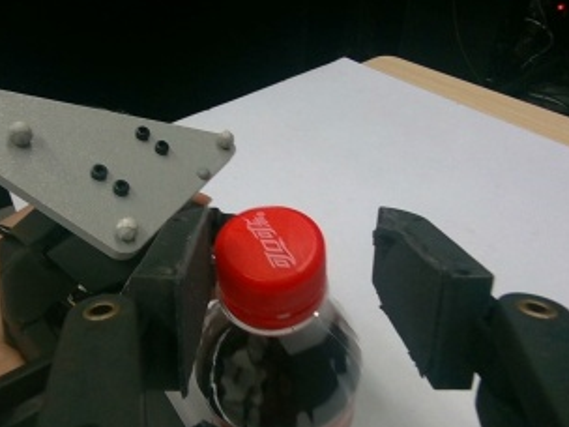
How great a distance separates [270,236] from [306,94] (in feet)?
1.492

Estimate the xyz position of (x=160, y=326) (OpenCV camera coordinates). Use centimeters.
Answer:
(-2.2, 2.0, 6.9)

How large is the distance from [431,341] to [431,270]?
1.3 cm

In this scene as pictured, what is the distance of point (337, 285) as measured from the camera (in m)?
0.308

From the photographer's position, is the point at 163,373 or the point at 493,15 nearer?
the point at 163,373

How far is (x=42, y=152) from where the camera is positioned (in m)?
0.097

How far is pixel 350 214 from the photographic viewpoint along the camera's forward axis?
0.364 metres

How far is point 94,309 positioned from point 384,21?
1556 millimetres

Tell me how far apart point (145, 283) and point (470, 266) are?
5.8 cm

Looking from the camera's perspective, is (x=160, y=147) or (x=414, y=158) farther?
(x=414, y=158)

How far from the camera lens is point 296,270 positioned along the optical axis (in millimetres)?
104

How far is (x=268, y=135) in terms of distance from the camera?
1.525 feet

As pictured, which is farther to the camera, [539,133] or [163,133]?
[539,133]

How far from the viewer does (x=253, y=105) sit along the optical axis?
519 millimetres

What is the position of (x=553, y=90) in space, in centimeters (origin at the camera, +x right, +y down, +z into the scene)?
(101.1, -46.3, 160.0)

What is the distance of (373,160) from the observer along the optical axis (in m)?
0.423

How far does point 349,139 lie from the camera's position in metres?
0.452
